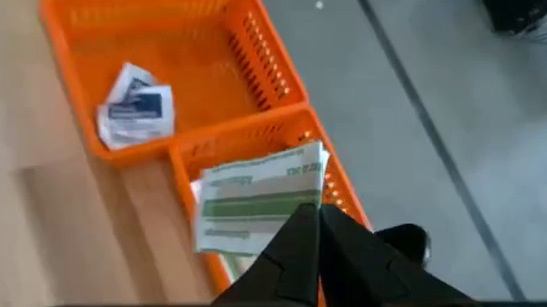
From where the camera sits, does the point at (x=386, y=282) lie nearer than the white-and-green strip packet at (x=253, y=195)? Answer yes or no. Yes
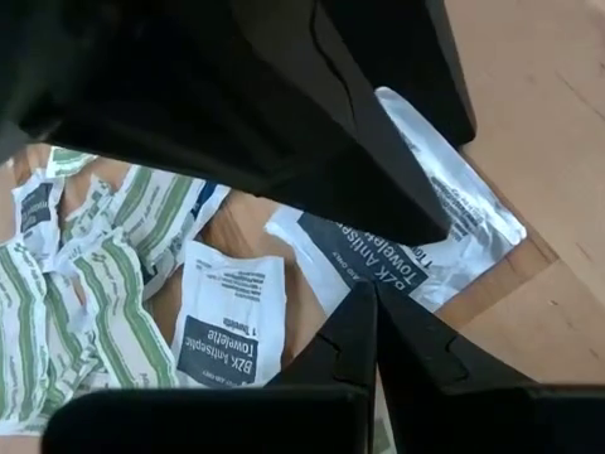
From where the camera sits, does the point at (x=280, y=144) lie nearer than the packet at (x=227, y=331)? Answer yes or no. Yes
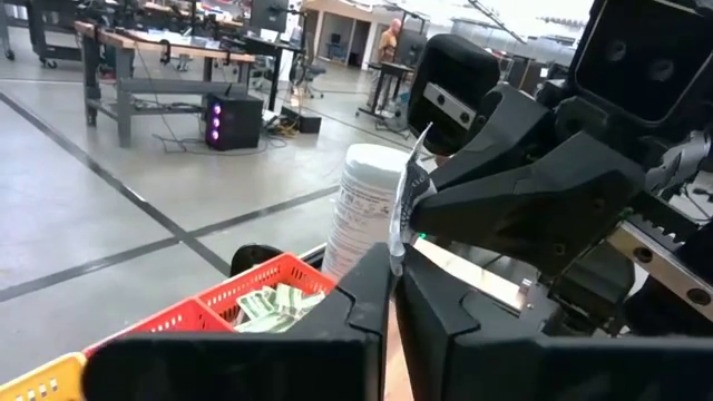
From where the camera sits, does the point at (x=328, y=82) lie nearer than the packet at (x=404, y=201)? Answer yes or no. No
